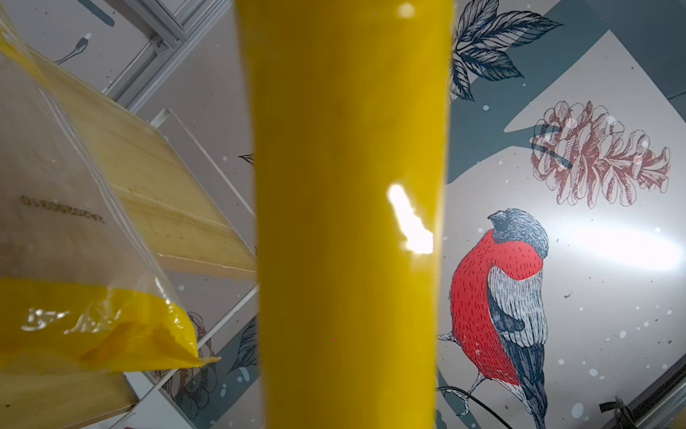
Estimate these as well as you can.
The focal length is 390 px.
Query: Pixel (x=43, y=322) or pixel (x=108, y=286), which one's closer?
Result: Going with pixel (x=43, y=322).
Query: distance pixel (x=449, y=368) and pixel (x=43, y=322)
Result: They're about 27.3 inches apart.
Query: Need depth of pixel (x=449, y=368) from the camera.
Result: Around 27.1 inches.
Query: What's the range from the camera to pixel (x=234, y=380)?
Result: It's about 27.7 inches away.
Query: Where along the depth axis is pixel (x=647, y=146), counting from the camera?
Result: Close to 26.3 inches.
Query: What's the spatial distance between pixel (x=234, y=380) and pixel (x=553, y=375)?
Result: The distance is about 23.1 inches.
